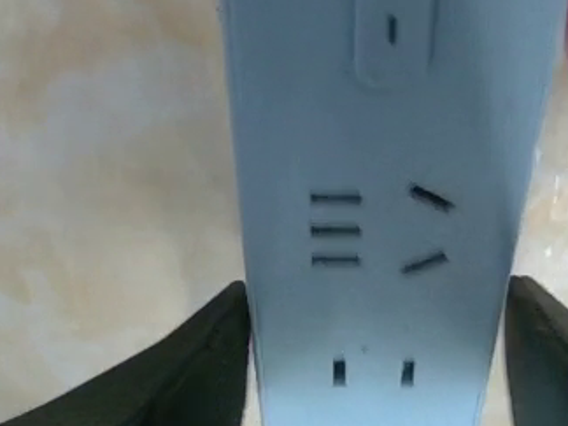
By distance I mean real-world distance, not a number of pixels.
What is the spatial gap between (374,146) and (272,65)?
0.72 inches

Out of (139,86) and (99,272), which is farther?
(99,272)

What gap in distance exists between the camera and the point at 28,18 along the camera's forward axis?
12.9cm

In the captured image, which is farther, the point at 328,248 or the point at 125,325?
the point at 125,325

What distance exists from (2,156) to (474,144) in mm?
91

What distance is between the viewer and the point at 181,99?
141 millimetres

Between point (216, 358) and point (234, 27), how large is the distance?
5.0 cm

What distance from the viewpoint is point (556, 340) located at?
106mm

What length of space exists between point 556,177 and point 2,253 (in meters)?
0.12

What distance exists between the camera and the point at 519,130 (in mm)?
101

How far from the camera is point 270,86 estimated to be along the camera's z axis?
0.10 metres

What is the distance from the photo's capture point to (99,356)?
0.635 ft

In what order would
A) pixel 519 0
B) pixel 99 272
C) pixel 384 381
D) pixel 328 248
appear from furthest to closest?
pixel 99 272, pixel 384 381, pixel 328 248, pixel 519 0

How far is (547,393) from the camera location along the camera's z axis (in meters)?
0.11

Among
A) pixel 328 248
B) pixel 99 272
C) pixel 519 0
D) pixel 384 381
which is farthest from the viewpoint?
pixel 99 272

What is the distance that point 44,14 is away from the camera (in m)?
0.13

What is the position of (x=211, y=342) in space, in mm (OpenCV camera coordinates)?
(-10, 19, 114)

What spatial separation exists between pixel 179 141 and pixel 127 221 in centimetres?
2.5

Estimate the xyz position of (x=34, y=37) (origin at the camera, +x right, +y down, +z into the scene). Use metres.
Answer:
(-0.041, -0.029, 0.132)

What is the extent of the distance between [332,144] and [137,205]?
0.07 meters

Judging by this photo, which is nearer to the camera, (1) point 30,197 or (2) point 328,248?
(2) point 328,248

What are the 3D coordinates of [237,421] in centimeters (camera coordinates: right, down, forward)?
(-0.7, 3.6, 13.2)

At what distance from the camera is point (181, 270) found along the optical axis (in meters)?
0.17
